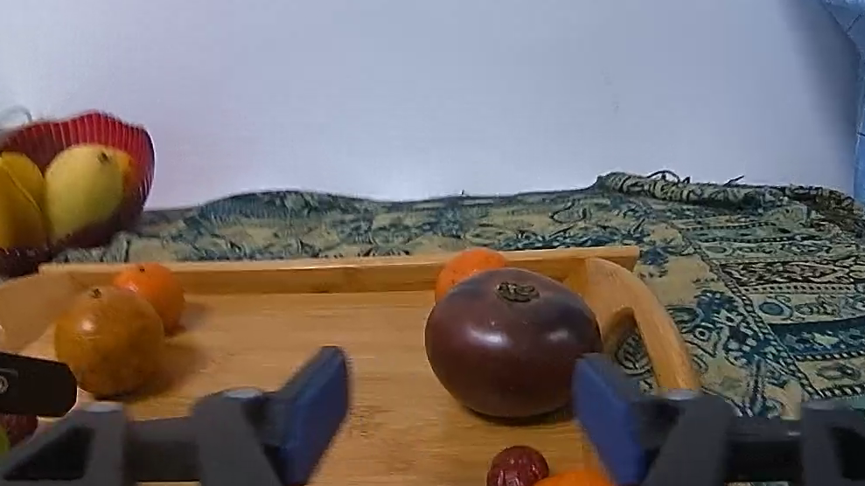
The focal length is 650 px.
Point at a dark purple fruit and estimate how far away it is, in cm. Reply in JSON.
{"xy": [508, 335], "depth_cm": 22.1}
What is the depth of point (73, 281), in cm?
36.1
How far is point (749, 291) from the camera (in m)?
0.332
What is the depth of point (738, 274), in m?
0.359
